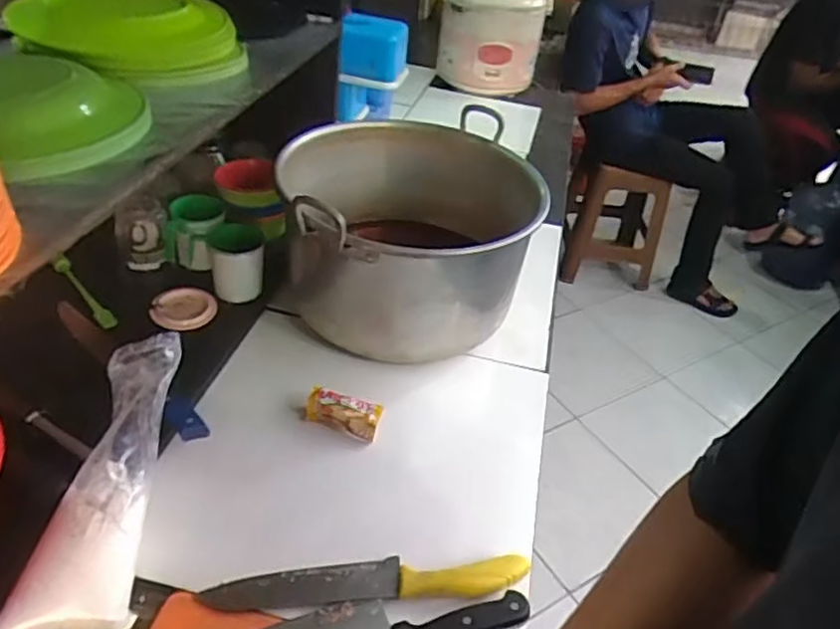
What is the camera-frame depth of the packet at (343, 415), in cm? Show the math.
Edges: (305, 403), (378, 425)
Real span across the line of sight ≈ 8.8 cm
Span in the image = sqrt((378 - 305)^2 + (425 - 403)^2) = 76 px
Focal length ≈ 640 px
Distance = focal length * real span / span in the image = 640 * 8.8 / 76 = 74.1 cm
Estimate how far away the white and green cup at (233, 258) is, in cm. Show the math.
Edges: (236, 223), (236, 304)
Real span across the line of sight ≈ 11.0 cm
Span in the image = 304 - 223 = 81 px
Distance = focal length * real span / span in the image = 640 * 11.0 / 81 = 86.9 cm
